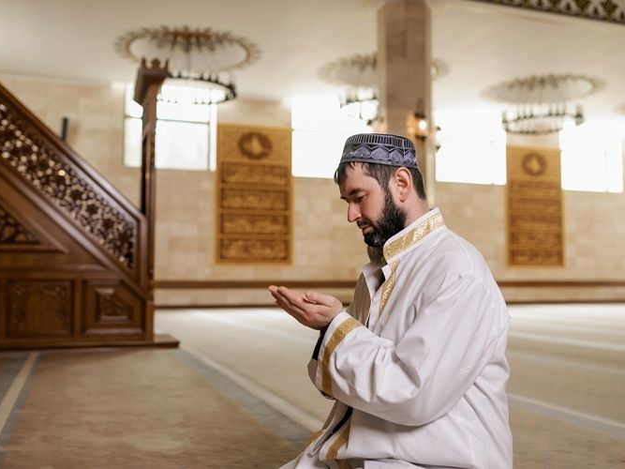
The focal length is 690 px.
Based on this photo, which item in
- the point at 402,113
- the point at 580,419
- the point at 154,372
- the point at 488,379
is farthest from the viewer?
the point at 402,113

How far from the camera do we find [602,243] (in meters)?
14.6

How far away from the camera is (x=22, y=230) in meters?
5.13

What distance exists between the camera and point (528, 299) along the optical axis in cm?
1384

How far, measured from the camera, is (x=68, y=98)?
11.4 m

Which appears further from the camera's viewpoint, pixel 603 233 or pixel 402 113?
pixel 603 233

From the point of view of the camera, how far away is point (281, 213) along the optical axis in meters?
12.4

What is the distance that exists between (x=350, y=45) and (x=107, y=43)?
11.3 ft

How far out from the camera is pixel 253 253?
1221 centimetres

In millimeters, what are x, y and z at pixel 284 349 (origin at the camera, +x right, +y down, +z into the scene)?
(-228, 931, 5560)

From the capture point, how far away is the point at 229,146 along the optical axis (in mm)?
12173

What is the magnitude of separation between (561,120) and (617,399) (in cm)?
1024

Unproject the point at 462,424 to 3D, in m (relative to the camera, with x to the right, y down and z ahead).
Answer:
(0.30, 0.38, 1.36)

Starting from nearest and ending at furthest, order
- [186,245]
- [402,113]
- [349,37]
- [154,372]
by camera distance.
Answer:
[154,372], [402,113], [349,37], [186,245]

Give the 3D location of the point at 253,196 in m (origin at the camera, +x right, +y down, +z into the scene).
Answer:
(-1.06, -0.68, 12.30)

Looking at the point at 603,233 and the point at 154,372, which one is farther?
the point at 603,233

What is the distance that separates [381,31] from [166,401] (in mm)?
5801

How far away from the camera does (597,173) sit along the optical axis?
14.9 meters

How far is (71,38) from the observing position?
9.46m

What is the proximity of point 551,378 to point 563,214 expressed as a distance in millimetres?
11006

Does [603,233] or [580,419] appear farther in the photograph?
[603,233]

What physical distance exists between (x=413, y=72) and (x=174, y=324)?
4052 millimetres

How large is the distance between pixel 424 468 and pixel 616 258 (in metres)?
14.8
